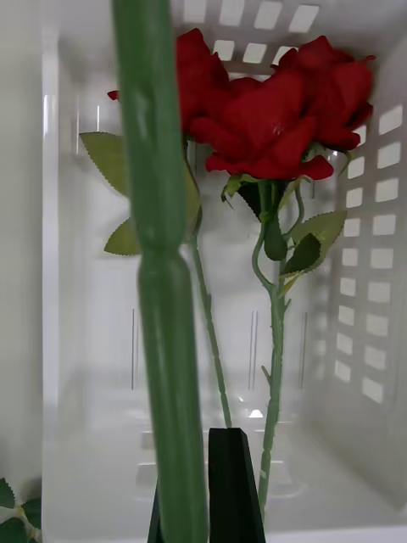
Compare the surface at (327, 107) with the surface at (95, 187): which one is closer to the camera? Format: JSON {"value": "surface at (327, 107)"}
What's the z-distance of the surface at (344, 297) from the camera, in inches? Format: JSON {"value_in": 11.3}
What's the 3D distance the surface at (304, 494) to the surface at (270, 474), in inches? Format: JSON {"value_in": 1.1}
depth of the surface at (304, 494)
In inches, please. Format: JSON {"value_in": 9.2}
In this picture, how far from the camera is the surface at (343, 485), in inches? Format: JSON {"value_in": 9.4}
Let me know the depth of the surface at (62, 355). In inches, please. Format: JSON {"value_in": 10.6}
